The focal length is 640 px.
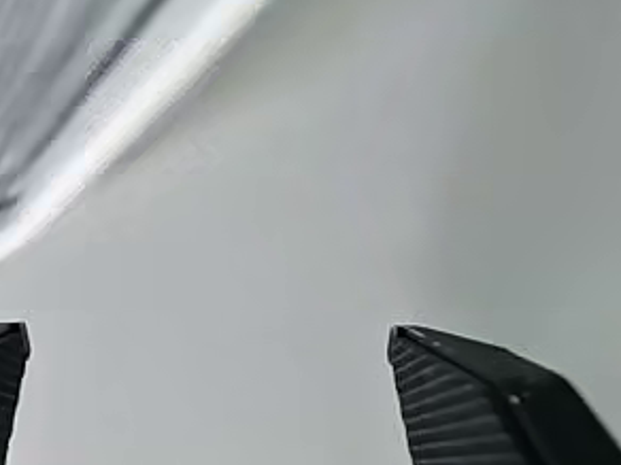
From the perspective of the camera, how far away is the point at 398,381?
0.10 m

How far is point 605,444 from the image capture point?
0.206 ft

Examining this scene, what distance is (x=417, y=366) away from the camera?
9.2cm

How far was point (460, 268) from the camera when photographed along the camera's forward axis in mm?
115

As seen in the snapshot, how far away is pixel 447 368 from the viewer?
82 millimetres

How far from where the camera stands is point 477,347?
86mm

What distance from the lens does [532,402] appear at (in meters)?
0.07
